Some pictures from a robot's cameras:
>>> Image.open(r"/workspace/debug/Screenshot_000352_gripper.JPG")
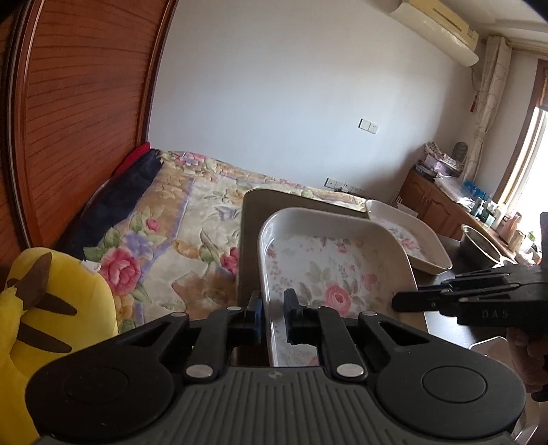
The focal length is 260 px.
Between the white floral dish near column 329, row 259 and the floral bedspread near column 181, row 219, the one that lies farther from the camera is the floral bedspread.
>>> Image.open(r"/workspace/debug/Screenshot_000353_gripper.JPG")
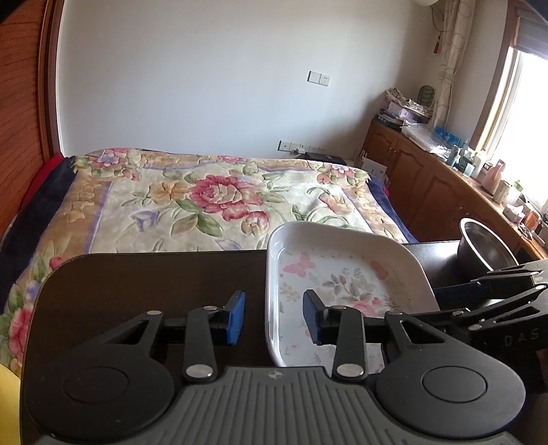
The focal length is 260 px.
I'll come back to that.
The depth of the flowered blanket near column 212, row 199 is 87 cm.
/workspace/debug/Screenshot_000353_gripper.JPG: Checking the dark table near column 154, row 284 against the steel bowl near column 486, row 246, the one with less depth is the dark table.
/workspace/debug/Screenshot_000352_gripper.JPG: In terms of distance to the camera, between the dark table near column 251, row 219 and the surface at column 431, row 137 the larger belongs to the surface at column 431, row 137.
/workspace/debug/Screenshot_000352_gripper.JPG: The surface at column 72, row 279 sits 30 cm from the camera.
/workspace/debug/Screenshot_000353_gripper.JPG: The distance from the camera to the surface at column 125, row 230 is 63 cm.
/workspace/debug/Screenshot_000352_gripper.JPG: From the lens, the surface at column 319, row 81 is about 170 cm away.
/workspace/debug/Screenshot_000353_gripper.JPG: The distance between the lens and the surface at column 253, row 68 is 147 cm.
